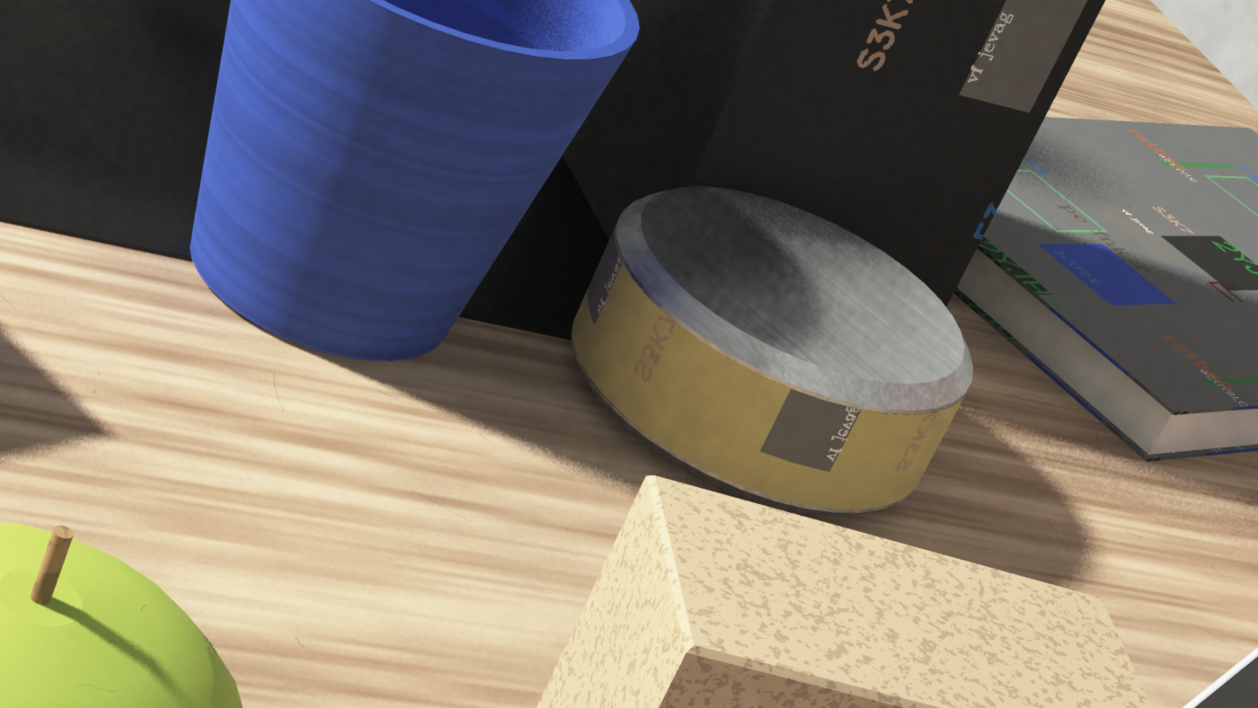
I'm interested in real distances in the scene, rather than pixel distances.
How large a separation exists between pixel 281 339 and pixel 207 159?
4.0 cm

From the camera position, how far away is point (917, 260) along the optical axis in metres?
0.617

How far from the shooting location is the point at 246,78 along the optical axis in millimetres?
499

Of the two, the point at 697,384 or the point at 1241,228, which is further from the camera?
the point at 1241,228

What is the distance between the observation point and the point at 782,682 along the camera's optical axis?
0.307 m

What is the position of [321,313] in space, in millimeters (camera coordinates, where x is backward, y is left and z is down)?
(-514, 62, -8)

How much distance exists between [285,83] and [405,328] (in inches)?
2.37

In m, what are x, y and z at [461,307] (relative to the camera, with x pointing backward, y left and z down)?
(-0.535, 0.035, -0.010)

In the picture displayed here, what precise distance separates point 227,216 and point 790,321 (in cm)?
11.9

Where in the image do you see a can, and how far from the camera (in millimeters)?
(770, 351), 520 millimeters

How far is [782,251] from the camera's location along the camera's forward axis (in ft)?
1.851

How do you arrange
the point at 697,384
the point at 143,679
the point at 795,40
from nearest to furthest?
1. the point at 143,679
2. the point at 697,384
3. the point at 795,40

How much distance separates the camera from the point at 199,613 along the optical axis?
43.1 cm

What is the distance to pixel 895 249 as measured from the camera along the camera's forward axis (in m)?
0.613

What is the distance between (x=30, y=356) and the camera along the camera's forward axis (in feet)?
1.569

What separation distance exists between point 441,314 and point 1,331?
0.092 meters

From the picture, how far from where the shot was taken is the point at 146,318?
0.506 meters

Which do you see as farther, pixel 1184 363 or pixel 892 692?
pixel 1184 363
